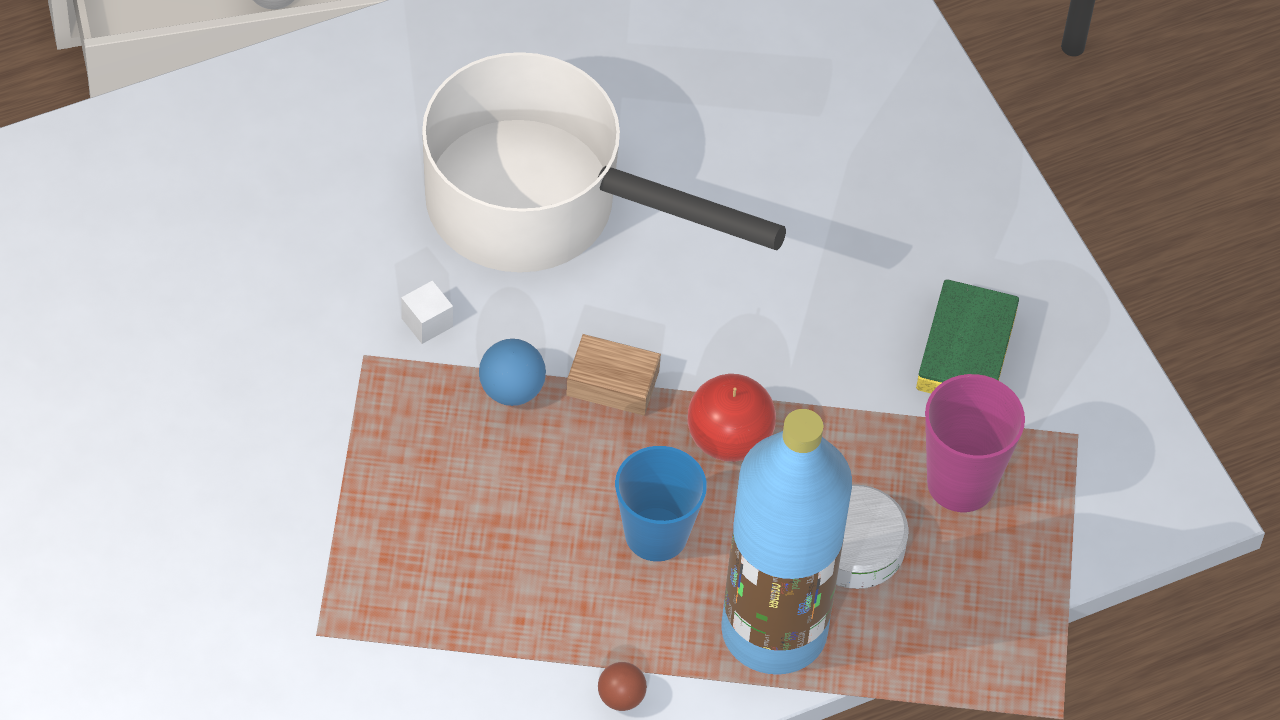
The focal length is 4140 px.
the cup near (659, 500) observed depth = 3.46 m
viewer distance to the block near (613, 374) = 3.51 m
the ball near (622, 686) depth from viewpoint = 3.33 m
